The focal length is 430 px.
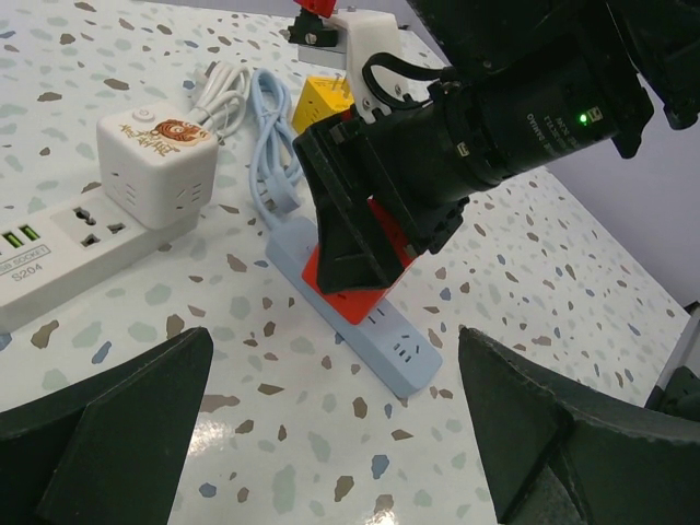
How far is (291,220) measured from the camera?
1.199ft

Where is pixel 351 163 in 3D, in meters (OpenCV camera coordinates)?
(-0.003, -0.058, 0.240)

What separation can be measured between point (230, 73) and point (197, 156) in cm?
18.9

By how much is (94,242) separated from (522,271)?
1.464 ft

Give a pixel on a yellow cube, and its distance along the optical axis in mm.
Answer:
[324,104], 439 mm

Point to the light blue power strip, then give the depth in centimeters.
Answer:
(377, 338), 33.0 centimeters

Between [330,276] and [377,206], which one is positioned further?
[330,276]

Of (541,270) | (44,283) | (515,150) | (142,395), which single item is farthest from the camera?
(541,270)

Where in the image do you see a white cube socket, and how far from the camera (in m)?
(153, 165), 0.252 m

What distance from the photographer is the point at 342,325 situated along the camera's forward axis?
0.34 metres

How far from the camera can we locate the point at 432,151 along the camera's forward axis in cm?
22.2

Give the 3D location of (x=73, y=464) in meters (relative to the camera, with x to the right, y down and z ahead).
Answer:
(-0.050, 0.035, 0.075)

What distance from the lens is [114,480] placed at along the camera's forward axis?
0.09 meters

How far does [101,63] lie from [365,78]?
0.33 metres

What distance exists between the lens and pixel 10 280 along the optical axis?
0.24 metres

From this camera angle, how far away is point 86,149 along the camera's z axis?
0.35 metres

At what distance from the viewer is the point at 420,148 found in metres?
0.23

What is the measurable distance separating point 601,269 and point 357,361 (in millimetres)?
448

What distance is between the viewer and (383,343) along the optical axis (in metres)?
0.33

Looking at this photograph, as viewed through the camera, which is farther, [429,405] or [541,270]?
[541,270]

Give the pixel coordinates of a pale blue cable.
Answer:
(268, 153)
